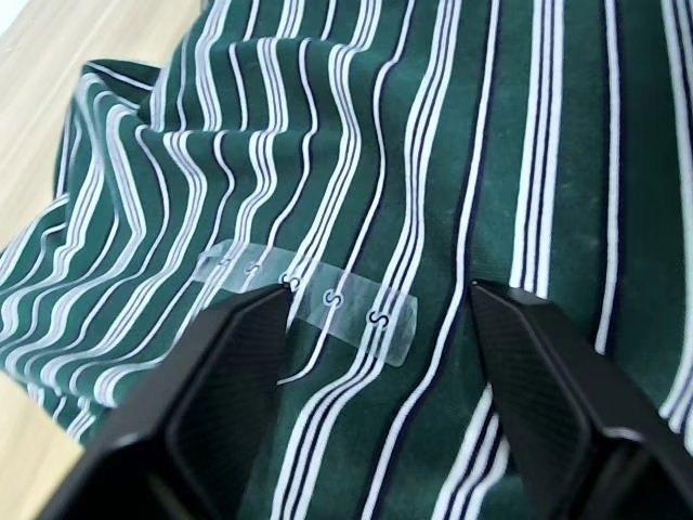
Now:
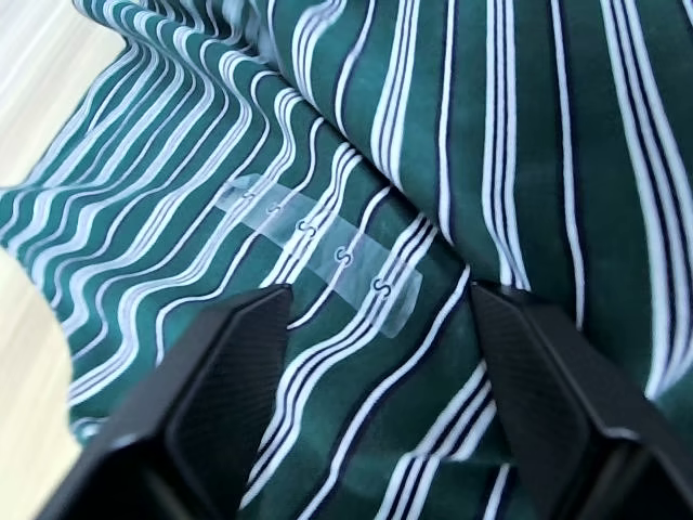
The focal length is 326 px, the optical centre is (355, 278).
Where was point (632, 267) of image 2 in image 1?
moved
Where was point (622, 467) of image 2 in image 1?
on the gripper
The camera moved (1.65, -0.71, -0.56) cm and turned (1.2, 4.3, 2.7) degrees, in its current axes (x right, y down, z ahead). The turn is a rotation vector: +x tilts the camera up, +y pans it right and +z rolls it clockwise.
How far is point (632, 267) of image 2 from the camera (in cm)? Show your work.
Same point in image 1: it moved, so can't triangulate
Estimated depth: about 7.3 cm
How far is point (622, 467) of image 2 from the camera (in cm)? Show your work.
Same point in image 1: it moves with the camera, so can't triangulate
Estimated depth: about 5.0 cm
